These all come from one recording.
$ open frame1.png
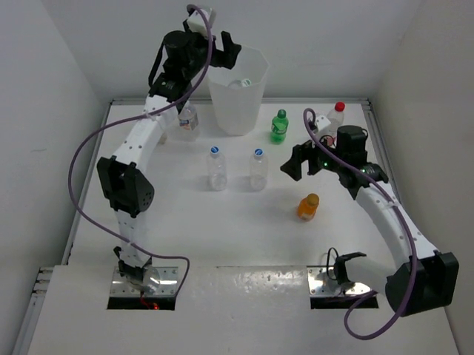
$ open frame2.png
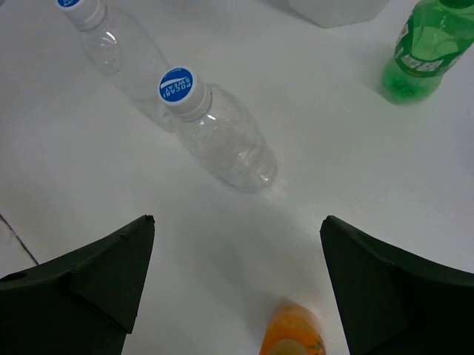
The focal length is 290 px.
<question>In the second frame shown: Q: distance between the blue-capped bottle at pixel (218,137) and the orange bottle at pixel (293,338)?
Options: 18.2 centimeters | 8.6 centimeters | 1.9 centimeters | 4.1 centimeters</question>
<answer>18.2 centimeters</answer>
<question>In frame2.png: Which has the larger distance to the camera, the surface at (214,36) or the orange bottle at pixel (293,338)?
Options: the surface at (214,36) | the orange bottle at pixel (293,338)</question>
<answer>the surface at (214,36)</answer>
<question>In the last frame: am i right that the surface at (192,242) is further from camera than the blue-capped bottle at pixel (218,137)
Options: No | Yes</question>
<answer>Yes</answer>
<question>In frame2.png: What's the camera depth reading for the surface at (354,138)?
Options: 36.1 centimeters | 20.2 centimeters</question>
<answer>36.1 centimeters</answer>
